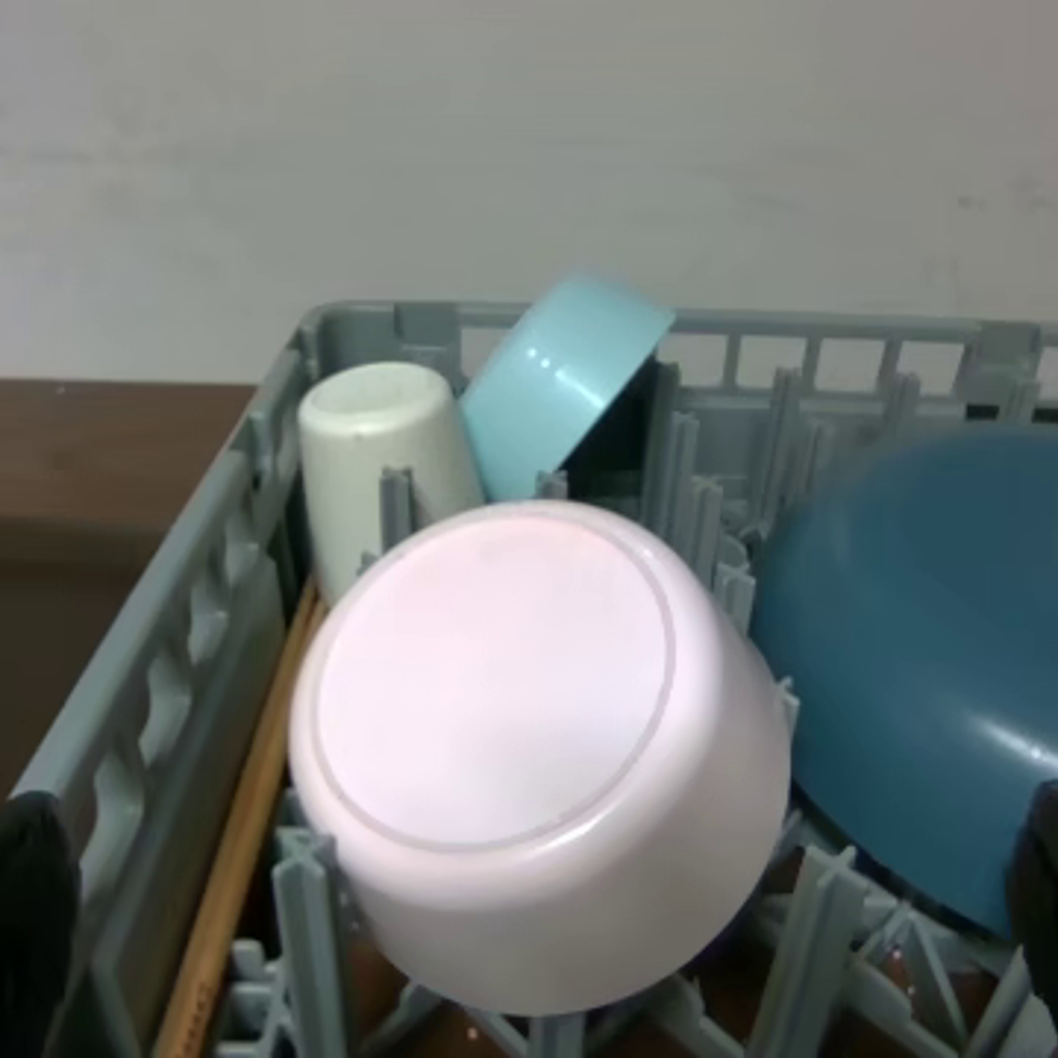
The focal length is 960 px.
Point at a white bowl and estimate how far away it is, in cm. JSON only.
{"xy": [539, 750], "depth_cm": 18.0}
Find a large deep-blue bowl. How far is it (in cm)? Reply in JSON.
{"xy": [1053, 615], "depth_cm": 26.1}
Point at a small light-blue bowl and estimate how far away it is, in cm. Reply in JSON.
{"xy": [577, 348], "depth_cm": 38.1}
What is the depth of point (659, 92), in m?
0.53
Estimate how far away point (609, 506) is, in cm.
48.1
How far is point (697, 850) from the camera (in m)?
0.18
